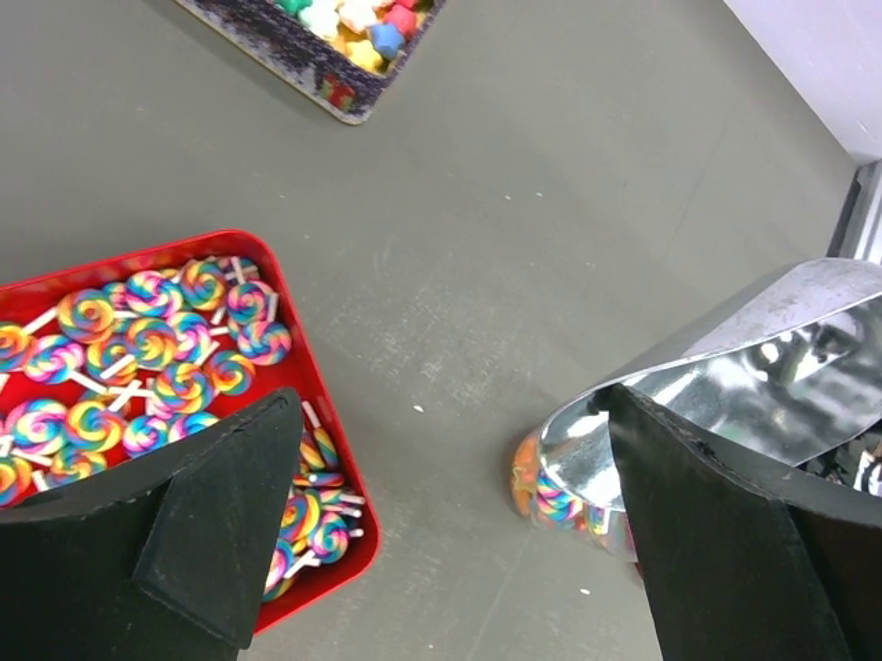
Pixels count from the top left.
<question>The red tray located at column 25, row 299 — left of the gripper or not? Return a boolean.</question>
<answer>True</answer>
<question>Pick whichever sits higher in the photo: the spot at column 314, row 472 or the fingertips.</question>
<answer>In the photo, the fingertips appear higher than the spot at column 314, row 472.</answer>
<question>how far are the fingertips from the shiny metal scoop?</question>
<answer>0.099m away.</answer>
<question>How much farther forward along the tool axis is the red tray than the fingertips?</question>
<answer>0.090m ahead.</answer>
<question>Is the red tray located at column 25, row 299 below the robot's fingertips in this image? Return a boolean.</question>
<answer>False.</answer>
